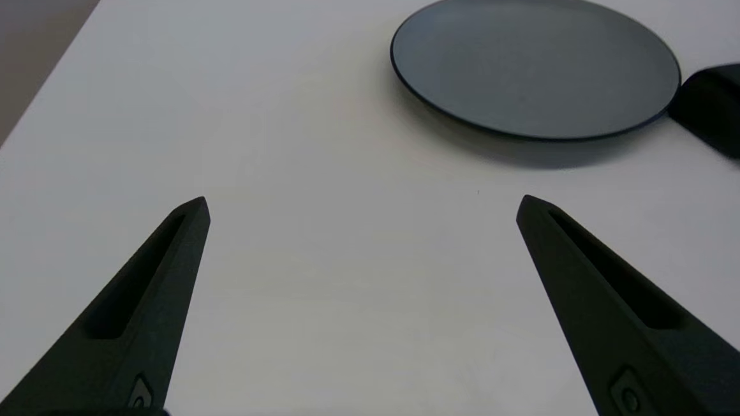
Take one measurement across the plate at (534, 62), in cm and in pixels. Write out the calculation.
True size ≈ 22.0 cm
Edge pixels: (390, 45), (679, 86)
Size in the image = √((679 − 390)² + (86 − 45)²) = 292 px
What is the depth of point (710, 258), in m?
0.23
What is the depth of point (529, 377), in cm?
20.1
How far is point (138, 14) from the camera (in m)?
0.48
